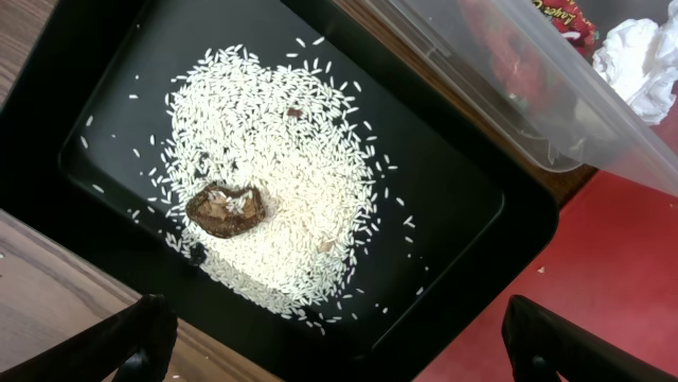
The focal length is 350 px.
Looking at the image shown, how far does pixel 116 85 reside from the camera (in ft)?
0.657

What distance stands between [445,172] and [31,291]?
29.2 centimetres

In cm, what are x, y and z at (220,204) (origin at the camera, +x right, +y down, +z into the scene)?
(-7.0, 0.7, 20.4)

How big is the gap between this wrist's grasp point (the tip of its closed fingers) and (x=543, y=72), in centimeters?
11.6

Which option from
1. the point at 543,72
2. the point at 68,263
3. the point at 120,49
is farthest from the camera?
the point at 68,263

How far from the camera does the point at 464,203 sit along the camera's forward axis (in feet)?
0.735

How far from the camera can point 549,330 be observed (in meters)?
0.075

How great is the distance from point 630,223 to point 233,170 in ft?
0.872

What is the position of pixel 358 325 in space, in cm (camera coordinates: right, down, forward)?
(1.4, 9.5, 24.7)

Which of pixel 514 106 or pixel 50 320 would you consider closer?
pixel 514 106

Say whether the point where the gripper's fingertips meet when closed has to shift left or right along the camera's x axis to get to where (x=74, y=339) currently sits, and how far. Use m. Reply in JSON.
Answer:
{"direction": "left", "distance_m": 0.052}

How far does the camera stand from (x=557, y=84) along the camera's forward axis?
0.127 m

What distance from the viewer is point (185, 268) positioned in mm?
227

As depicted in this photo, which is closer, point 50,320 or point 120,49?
point 120,49

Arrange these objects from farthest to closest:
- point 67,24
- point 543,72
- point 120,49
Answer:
point 120,49 > point 67,24 > point 543,72

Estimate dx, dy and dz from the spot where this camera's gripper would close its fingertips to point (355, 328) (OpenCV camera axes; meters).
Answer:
(0.013, 0.064, 0.152)

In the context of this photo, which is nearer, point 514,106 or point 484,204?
point 514,106

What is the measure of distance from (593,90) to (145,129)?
22.1 cm

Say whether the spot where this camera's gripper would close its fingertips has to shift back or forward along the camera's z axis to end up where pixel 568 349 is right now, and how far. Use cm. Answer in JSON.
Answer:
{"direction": "back", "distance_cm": 2.7}

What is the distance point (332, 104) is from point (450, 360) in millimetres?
205

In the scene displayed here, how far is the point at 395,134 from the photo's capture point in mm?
211

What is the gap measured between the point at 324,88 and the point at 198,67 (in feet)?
0.243

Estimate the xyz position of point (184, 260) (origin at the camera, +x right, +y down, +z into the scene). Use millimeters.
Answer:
(-103, 45, 229)

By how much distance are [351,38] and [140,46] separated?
12.1 cm

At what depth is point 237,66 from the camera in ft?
0.651

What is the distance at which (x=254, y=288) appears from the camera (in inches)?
9.24

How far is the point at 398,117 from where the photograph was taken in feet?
0.684
